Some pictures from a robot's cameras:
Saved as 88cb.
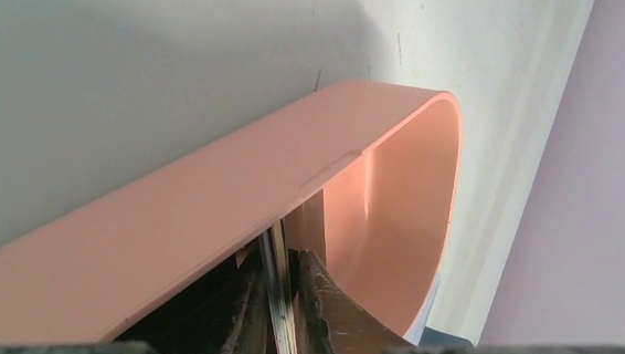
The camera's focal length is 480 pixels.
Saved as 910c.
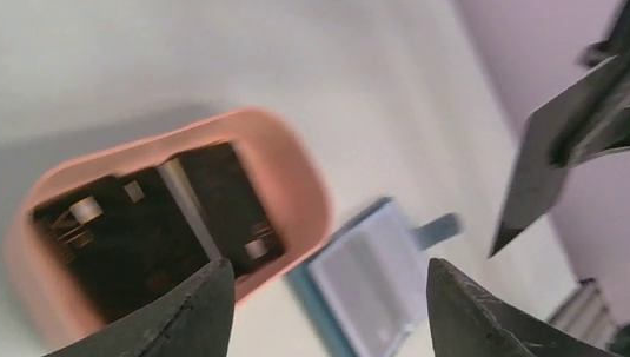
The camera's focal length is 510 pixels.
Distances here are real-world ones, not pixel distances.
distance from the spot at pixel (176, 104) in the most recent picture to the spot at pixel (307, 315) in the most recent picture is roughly 16.8 centimetres
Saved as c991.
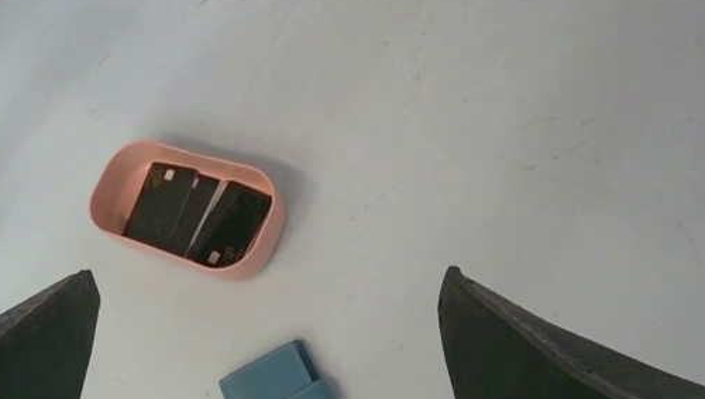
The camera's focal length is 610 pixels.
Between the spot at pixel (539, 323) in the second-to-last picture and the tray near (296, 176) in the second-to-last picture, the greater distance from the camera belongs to the tray near (296, 176) in the second-to-last picture.
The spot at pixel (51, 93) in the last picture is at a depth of 69.4 centimetres.
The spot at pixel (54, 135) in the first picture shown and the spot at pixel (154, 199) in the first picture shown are 2.4 centimetres apart.
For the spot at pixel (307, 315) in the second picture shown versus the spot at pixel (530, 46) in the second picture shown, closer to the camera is the spot at pixel (307, 315) in the second picture shown.
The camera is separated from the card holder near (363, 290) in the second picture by 38.1 centimetres.
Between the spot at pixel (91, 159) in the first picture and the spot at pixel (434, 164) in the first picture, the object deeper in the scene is the spot at pixel (434, 164) in the first picture.
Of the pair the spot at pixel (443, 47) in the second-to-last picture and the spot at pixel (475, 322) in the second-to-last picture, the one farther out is the spot at pixel (443, 47) in the second-to-last picture.
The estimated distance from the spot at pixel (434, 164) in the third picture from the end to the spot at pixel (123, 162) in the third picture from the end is 13.1 centimetres.
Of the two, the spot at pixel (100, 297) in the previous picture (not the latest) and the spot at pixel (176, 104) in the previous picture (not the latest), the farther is the spot at pixel (176, 104) in the previous picture (not the latest).
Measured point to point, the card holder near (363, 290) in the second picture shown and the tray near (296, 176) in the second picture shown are 10.3 centimetres apart.
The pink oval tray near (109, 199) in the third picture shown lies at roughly 58.0 centimetres from the camera.
